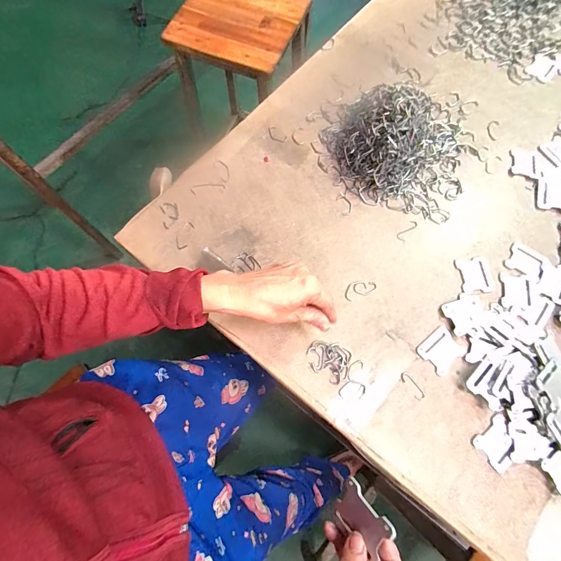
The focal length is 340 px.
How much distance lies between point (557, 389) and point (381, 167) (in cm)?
35.5

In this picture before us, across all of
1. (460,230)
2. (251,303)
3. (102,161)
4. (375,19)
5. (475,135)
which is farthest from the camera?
(102,161)

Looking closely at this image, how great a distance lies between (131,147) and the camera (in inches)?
57.85

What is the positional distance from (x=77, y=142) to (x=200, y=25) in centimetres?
52.5

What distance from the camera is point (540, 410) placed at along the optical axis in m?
0.395

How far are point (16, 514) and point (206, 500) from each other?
32.7 centimetres

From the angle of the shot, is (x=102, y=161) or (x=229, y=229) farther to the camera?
(x=102, y=161)

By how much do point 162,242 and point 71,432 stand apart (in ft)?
0.816

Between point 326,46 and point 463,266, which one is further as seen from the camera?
point 326,46

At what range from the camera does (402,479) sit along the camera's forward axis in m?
0.388

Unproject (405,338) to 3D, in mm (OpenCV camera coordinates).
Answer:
(162, 74, 439)

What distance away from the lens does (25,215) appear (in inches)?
53.77

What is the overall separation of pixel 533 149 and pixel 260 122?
0.436 m

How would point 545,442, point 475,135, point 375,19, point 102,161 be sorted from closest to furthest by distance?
point 545,442 < point 475,135 < point 375,19 < point 102,161

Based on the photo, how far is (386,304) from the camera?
1.493 ft

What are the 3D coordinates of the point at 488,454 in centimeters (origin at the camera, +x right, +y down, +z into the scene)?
(24.1, 20.2, 39.4)

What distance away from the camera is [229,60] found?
2.673ft

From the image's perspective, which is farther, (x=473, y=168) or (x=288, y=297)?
(x=473, y=168)

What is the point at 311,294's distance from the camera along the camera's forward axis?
0.348m

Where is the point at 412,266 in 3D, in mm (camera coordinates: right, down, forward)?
(184, -20, 474)

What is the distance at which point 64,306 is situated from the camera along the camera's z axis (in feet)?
1.037

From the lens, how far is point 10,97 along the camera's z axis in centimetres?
173.8

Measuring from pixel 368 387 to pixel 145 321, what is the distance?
27.0 cm
